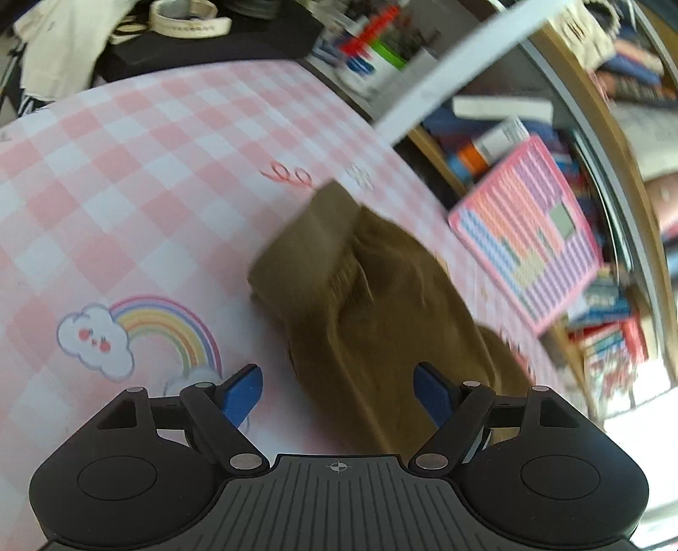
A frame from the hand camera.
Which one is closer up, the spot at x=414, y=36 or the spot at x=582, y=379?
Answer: the spot at x=414, y=36
